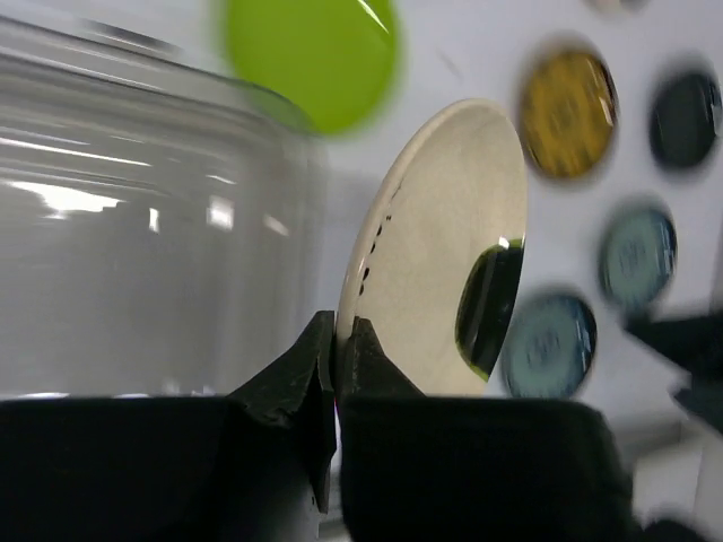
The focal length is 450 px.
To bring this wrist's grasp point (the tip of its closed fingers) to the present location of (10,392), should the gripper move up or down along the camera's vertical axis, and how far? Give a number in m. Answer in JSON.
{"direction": "down", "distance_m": 0.060}

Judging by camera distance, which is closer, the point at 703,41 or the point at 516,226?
the point at 516,226

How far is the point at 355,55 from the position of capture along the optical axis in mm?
367

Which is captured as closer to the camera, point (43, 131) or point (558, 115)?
point (43, 131)

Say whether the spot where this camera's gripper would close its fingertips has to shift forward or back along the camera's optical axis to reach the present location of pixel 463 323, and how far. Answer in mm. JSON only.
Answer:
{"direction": "forward", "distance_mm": 72}

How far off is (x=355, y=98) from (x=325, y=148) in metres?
0.049

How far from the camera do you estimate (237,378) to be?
0.355m

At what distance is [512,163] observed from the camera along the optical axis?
0.202 metres

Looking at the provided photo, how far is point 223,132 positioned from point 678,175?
61.3 centimetres

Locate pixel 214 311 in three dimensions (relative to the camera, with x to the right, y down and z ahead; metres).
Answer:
(-0.113, 0.028, 0.340)

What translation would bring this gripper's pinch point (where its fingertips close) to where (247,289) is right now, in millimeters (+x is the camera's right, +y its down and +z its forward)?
(-84, -5, 201)

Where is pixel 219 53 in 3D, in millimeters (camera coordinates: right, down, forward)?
(-104, -162, 323)

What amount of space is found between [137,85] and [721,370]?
1.555 feet

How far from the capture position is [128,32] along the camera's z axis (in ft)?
0.966

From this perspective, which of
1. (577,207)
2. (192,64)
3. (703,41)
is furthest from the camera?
(703,41)

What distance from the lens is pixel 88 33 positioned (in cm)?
28.5

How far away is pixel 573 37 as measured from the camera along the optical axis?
19.26 inches

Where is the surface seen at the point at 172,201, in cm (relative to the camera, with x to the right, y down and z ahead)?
(-13.7, -5.3, 31.9)

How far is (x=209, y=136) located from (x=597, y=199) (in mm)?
450

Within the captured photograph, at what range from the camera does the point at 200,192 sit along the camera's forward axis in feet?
1.073

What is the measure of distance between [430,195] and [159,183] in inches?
8.67

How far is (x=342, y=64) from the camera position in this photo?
0.363 meters

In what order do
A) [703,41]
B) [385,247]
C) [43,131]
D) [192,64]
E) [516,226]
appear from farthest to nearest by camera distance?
[703,41] > [192,64] > [43,131] > [516,226] > [385,247]

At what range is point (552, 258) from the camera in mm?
510

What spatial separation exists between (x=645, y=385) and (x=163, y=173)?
0.673 metres

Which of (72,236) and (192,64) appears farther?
(192,64)

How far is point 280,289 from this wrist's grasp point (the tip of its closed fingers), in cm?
22.3
